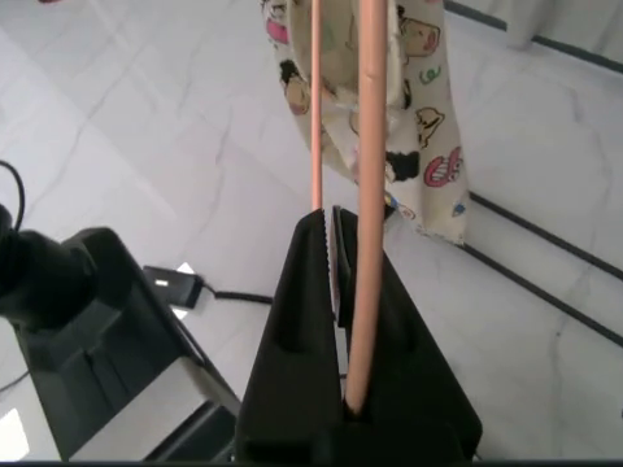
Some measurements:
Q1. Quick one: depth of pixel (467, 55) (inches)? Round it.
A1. Depth: 57 in.

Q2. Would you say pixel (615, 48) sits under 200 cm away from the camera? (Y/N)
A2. Y

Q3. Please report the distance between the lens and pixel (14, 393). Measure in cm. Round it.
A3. Close to 119 cm.

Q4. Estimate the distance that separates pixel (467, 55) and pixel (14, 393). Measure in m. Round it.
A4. roughly 1.79 m

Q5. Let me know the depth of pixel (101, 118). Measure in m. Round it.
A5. It's about 1.78 m away.

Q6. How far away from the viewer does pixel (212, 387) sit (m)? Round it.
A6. 0.37 m.

